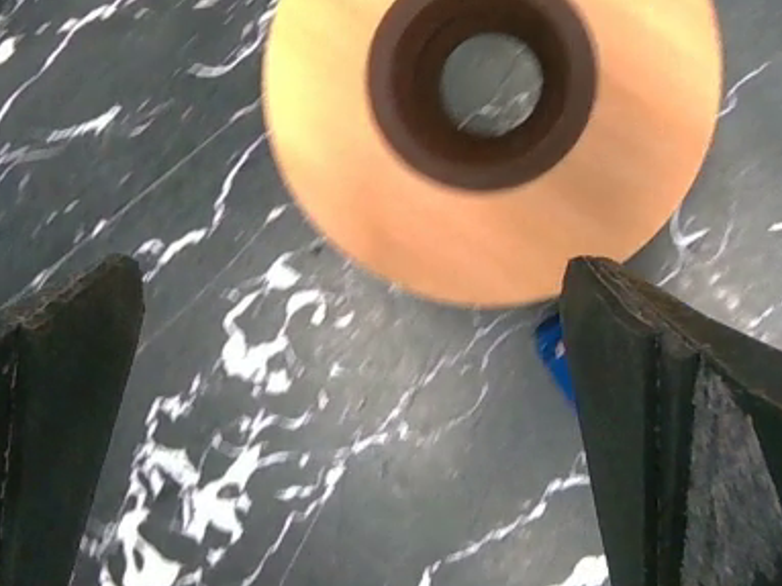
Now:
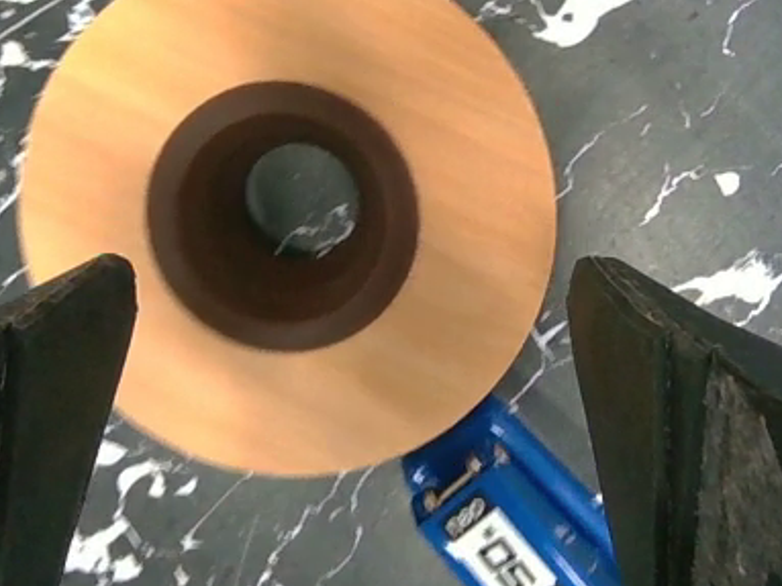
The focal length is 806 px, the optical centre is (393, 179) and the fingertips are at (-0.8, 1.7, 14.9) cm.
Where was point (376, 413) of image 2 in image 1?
[529, 257]
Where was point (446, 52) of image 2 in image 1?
out of view
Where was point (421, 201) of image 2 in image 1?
[600, 77]
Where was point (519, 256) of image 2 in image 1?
[678, 141]
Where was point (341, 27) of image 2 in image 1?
out of view
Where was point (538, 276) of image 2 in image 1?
[690, 163]
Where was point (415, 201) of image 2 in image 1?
[594, 77]
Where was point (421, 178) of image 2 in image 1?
[603, 58]
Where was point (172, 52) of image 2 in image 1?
out of view
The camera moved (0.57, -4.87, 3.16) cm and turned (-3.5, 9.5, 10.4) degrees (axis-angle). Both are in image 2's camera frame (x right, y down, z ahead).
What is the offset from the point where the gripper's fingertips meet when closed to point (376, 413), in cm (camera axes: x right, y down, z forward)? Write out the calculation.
Same point in image 1: (529, 257)
Lens distortion: small
Without the rotation = (529, 257) rotated by (3.5, -9.5, -10.4) degrees = (402, 194)
Disparity in y = 194 - 413 = -219 px
Pixels from centre = 194 - 179 = 15 px
Depth = (focal length * move down - pixels from centre * move ahead) / disparity = (806 * (-4.87) - 15 * 3.16) / (-219) = (-3925.22 - 47.4) / (-219) = -3972.62 / (-219) = 18.1 cm
Right of the camera = (x - centre x) * depth / focal length = (376 - 393) * 18.1 / 806 = -0.4 cm
Down from the camera = (y - centre y) * depth / focal length = (413 - 179) * 18.1 / 806 = 5.3 cm
From the fingertips = (right, down, depth) - fingertips = (-0.4, 5.3, 18.1) - (-0.8, 1.7, 14.9) = (0.4, 3.6, 3.2) cm
Would the fingertips close on that exact spot? no
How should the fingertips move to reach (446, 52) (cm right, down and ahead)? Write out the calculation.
Same point in image 1: out of view, so can't triangulate
Estimated depth: about 17.0 cm
Right of the camera = (x - centre x) * depth / focal length = (446 - 393) * 17.0 / 806 = 1.1 cm
Down from the camera = (y - centre y) * depth / focal length = (52 - 179) * 17.0 / 806 = -2.7 cm
From the fingertips = (right, down, depth) - fingertips = (1.1, -2.7, 17.0) - (-0.8, 1.7, 14.9) = (1.9, -4.4, 2.1) cm
Would the fingertips close on that exact spot? no
